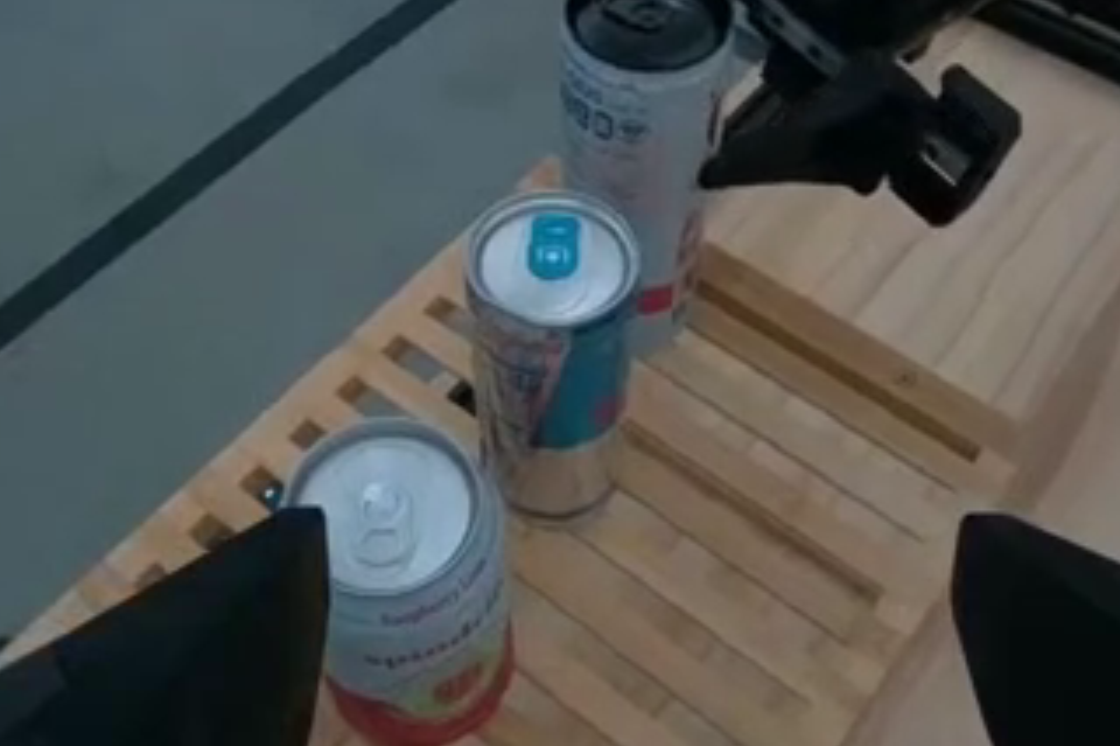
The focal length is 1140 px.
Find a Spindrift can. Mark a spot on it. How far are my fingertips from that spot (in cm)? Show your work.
Where the fingertips would meet: at (672, 576), depth ≈ 11.0 cm
Spindrift can: at (649, 71), depth ≈ 35.1 cm
Forward = object depth - fingertip depth = 35.1 - 11.0 = 24.1 cm
Right of the fingertips ≈ 1.5 cm
Down from the fingertips ≈ -11.4 cm
Straight-line distance = √(forward² + right² + down²) = √(24.1² + 1.5² + (-11.4)²) = 26.7 cm
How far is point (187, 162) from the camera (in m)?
1.89
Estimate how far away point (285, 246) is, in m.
1.79
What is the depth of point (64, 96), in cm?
196.2
